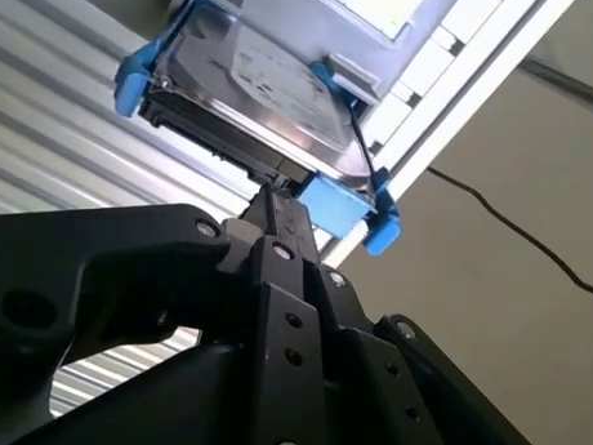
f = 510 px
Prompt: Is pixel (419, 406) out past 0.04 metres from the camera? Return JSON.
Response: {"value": true}

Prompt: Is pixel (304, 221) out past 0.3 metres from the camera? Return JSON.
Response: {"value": false}

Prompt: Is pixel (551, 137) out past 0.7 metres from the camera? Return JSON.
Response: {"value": true}

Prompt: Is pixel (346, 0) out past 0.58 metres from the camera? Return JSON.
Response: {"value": false}

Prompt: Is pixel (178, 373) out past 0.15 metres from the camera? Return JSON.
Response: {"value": false}

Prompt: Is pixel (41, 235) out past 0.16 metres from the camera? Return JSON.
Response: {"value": false}

